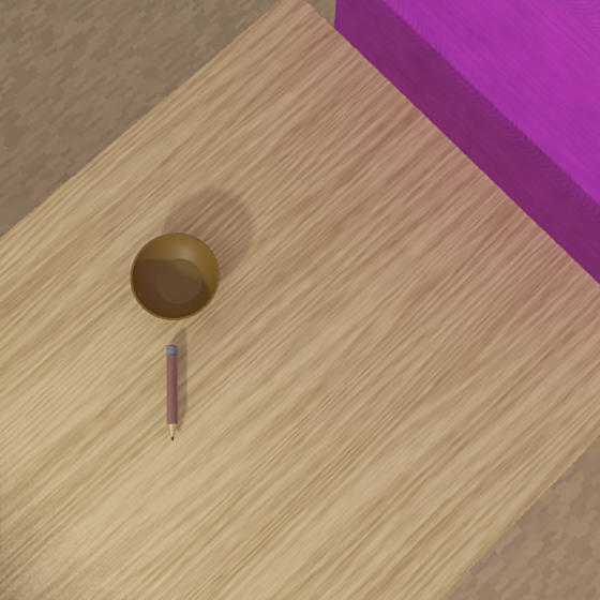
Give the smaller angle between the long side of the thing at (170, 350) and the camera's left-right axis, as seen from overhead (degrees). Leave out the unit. 88
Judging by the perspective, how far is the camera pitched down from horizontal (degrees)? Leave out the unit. 79
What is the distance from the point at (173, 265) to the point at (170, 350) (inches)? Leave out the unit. 5
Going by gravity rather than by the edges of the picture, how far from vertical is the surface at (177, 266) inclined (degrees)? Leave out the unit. 90
